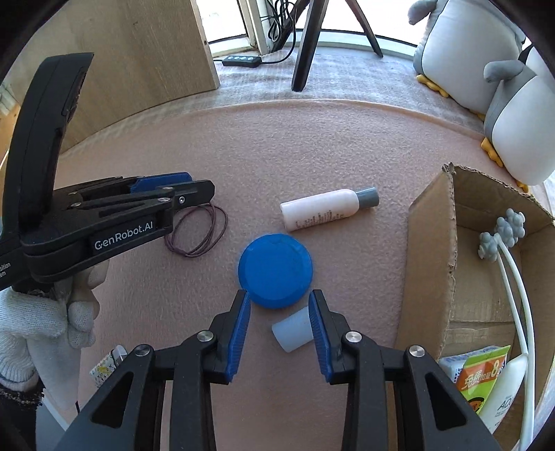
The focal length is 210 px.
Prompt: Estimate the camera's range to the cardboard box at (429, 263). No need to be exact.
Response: 10 centimetres

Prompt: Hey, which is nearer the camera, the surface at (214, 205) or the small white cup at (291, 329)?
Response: The small white cup at (291, 329)

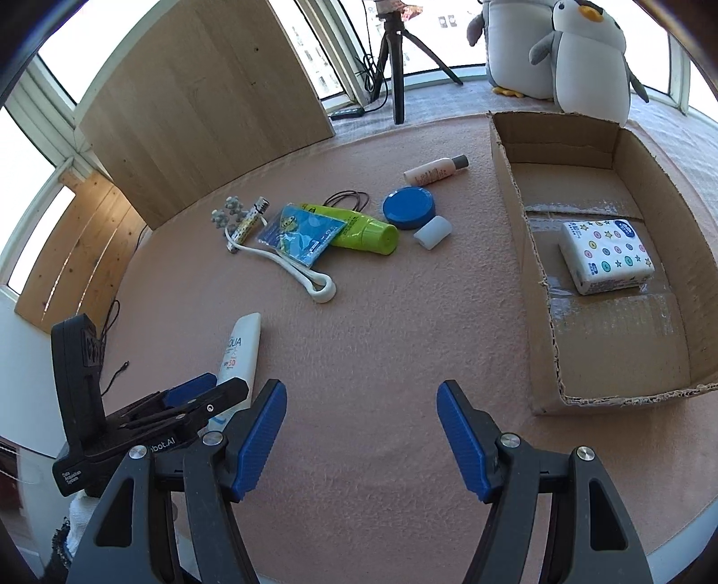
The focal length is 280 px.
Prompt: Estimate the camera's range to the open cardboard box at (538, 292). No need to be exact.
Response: 13 centimetres

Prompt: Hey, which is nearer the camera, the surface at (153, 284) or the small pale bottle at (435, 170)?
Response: The small pale bottle at (435, 170)

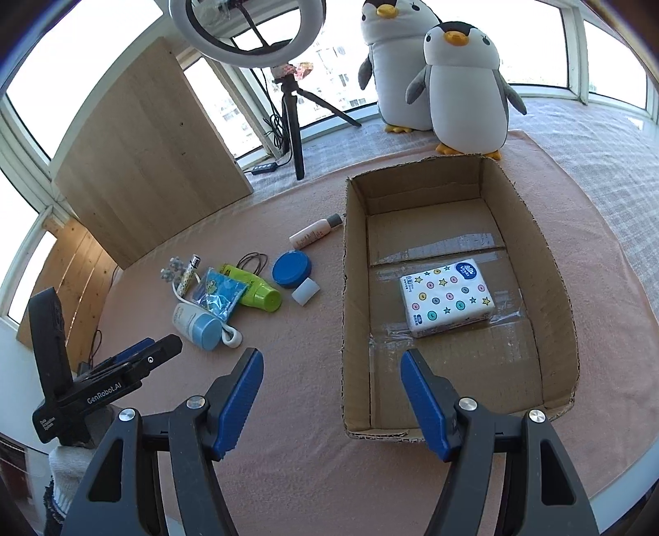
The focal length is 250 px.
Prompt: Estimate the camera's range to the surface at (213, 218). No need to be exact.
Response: 49 centimetres

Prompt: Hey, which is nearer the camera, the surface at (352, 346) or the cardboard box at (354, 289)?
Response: The surface at (352, 346)

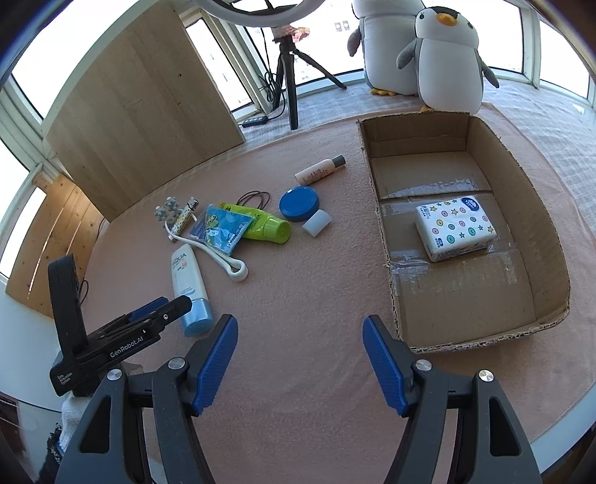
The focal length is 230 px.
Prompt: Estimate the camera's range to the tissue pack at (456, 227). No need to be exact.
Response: 17 centimetres

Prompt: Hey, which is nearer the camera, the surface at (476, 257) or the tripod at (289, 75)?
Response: The surface at (476, 257)

